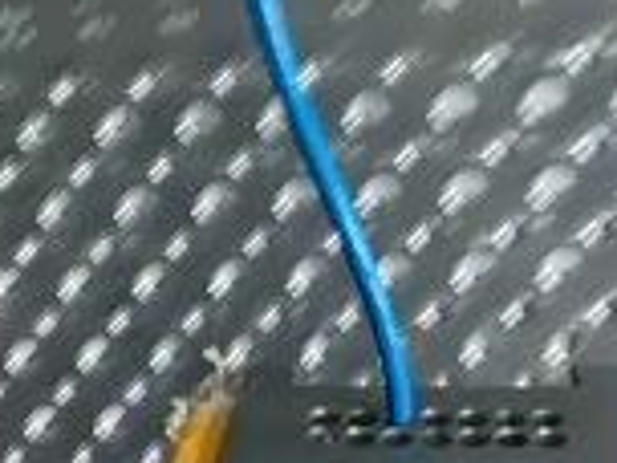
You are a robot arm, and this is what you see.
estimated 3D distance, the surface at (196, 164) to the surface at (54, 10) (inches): 2
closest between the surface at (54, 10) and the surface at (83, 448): surface at (54, 10)
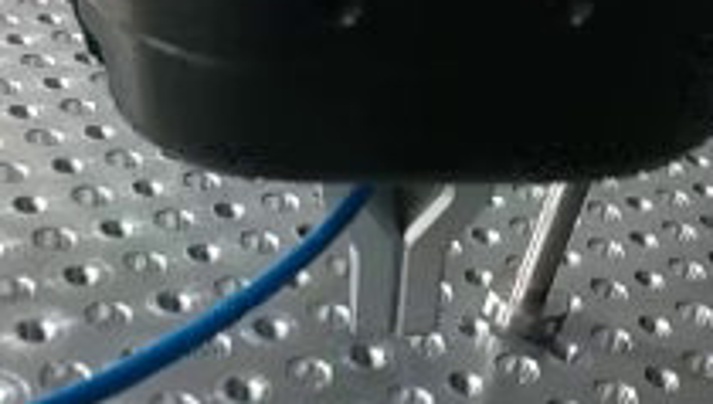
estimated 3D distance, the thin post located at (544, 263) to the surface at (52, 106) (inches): 5
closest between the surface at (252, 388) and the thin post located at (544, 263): surface at (252, 388)
